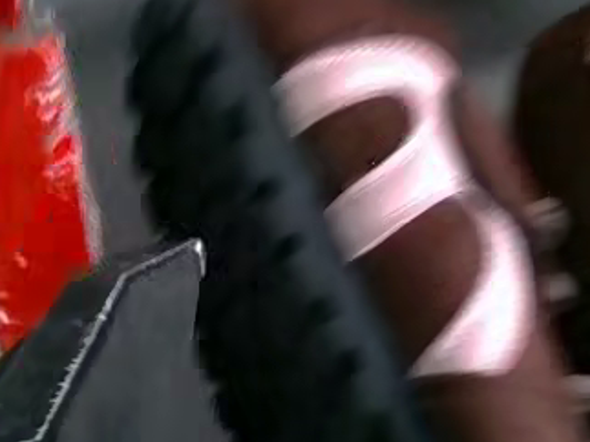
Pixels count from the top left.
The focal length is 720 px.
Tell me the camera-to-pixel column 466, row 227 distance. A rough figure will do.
140 millimetres
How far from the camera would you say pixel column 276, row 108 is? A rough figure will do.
142 millimetres
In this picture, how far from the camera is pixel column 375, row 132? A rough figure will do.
143 millimetres
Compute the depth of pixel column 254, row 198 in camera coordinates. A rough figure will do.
136 millimetres
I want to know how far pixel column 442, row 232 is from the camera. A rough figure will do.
138 millimetres
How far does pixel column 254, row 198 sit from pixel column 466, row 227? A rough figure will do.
42 millimetres
